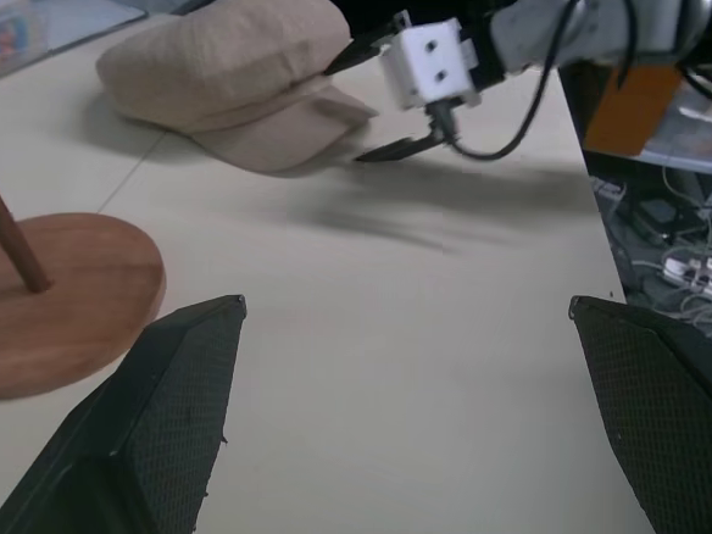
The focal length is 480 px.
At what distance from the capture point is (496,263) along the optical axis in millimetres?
354

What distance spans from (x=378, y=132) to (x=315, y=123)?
65 millimetres

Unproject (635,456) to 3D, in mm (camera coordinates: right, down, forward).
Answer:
(47, 32, 78)

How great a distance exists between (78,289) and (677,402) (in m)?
0.327

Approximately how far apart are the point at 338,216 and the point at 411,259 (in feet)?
0.234

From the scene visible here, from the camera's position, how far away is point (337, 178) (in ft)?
1.374

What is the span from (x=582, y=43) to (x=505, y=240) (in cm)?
14.5

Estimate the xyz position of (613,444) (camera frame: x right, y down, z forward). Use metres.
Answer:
(0.047, 0.032, 0.085)

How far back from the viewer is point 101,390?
0.214 feet

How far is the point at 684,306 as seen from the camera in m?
1.117

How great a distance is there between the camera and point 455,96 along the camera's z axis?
1.128 ft

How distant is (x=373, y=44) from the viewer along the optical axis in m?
0.376

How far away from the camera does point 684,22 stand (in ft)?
0.986

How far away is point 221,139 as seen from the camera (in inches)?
17.58

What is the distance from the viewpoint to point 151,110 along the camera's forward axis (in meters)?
0.431

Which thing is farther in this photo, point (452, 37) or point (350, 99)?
point (350, 99)

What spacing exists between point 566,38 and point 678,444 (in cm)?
31.5

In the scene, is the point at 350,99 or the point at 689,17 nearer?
the point at 689,17

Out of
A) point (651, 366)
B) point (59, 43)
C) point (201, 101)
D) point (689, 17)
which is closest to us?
point (651, 366)

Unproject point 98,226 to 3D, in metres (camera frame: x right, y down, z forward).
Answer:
(-0.188, -0.030, 0.352)

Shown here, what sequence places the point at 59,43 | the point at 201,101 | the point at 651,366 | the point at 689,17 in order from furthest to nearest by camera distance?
the point at 59,43 → the point at 201,101 → the point at 689,17 → the point at 651,366

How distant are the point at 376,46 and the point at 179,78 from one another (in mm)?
162
